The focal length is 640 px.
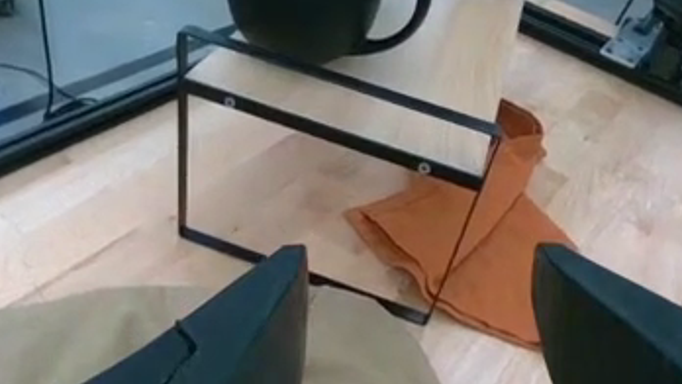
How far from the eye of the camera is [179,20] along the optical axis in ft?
8.13

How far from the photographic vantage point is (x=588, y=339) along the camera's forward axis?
84 millimetres

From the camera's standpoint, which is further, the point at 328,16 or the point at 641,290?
the point at 328,16

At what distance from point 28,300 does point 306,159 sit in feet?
0.85

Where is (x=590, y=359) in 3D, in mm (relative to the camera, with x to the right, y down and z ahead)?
(33, 22, 84)

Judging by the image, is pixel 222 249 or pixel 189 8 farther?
pixel 189 8

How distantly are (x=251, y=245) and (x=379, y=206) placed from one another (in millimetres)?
120

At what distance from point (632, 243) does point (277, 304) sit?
0.57 metres

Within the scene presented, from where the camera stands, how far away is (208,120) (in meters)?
0.62

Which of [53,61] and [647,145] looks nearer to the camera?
[647,145]

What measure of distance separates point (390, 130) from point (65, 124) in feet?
1.02

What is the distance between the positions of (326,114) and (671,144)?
0.53 meters

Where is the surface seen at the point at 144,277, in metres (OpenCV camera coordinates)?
(-0.141, 0.061, 0.464)

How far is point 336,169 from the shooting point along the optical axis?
59.2 centimetres

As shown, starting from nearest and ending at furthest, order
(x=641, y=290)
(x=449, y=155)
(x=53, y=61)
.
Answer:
(x=641, y=290)
(x=449, y=155)
(x=53, y=61)

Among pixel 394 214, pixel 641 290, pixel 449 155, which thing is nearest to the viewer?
pixel 641 290

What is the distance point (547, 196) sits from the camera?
617mm

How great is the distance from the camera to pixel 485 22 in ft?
1.79

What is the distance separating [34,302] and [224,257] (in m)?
0.13

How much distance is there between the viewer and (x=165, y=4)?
2.56 meters

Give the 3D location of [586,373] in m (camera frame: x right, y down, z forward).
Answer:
(0.034, 0.025, 0.086)

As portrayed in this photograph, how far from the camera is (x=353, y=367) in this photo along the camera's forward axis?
41.9 centimetres

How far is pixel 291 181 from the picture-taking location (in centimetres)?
56.8
